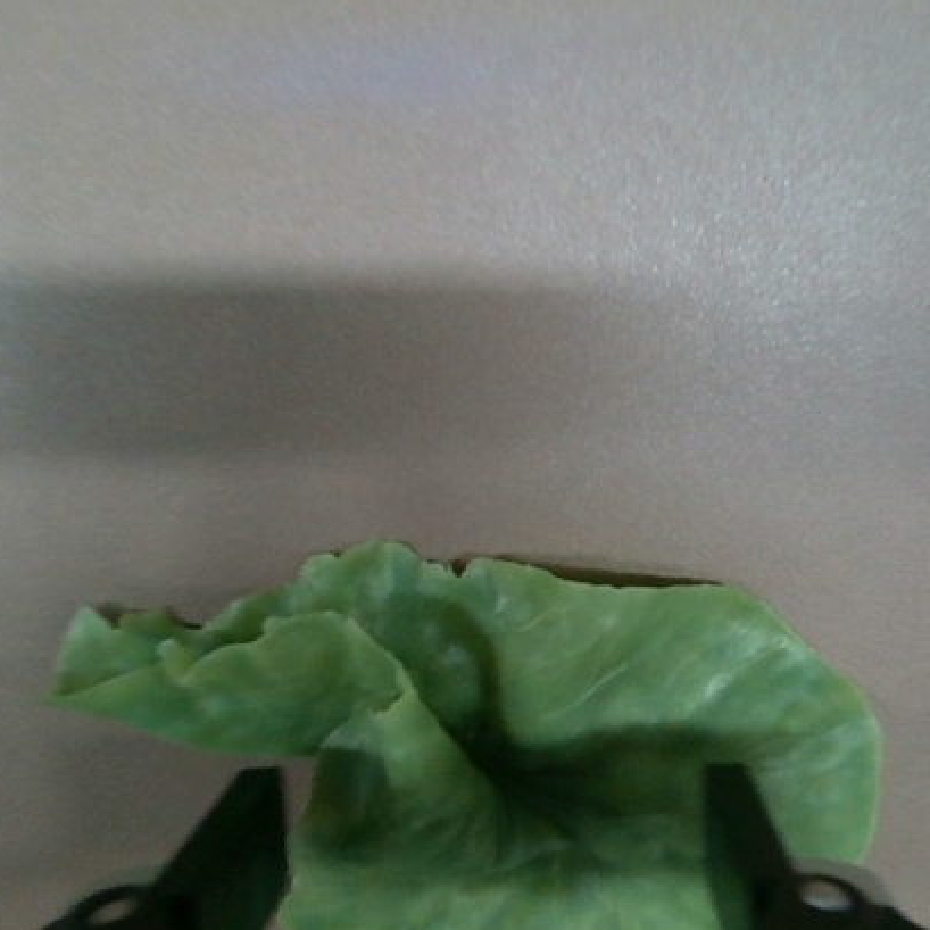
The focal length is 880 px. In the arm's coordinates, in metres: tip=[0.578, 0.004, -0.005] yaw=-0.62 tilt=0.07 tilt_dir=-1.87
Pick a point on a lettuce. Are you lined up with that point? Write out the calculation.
Lettuce: at (510, 724)
Going straight down, the gripper lands at: (495, 792)
Offset right in the image ~ 0.003 m
Offset up in the image ~ 0.020 m
Image right, in the arm's axes = (cos(yaw), sin(yaw)) = (cos(-0.62), sin(-0.62)) = (0.814, -0.581)
Image up, in the arm's axes = (-sin(yaw), cos(yaw)) = (0.581, 0.814)
Move = offset right * image right + offset up * image up = 0.003 * (0.814, -0.581) + 0.020 * (0.581, 0.814) = (0.014, 0.015) m
Goal = tip + move = (0.578, 0.004) + (0.014, 0.015) = (0.592, 0.019) m
Distance to move = sqrt(0.014**2 + 0.015**2) = 0.021 m
Lined up (within 0.02 m)? 0.021 >= 0.02, so no
